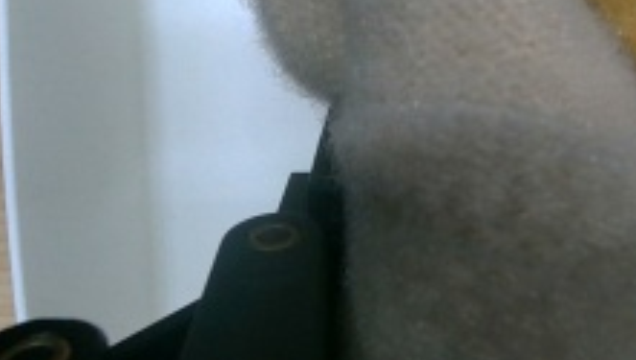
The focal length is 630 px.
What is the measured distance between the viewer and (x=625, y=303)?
62 mm

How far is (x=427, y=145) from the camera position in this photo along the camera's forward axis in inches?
2.56

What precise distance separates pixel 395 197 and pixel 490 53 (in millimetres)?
18

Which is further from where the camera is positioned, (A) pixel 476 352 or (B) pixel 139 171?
(B) pixel 139 171

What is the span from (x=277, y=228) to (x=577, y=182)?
0.133ft

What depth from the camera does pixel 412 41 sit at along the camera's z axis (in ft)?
0.22

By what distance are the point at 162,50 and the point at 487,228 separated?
251 mm

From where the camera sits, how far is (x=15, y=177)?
8.12 inches

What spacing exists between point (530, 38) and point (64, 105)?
0.20 m

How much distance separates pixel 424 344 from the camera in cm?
6.5

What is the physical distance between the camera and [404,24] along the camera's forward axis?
0.07 meters

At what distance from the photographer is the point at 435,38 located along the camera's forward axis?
0.213 feet

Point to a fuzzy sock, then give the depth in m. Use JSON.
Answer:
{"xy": [496, 162], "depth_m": 0.062}

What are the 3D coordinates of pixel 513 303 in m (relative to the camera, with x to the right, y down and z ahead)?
(0.020, 0.013, 0.062)

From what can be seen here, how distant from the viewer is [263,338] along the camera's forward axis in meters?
0.07

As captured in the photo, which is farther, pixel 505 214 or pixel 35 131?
pixel 35 131

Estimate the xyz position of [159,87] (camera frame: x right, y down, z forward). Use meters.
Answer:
(-0.069, -0.042, 0.291)

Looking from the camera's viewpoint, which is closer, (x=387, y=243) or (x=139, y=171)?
(x=387, y=243)
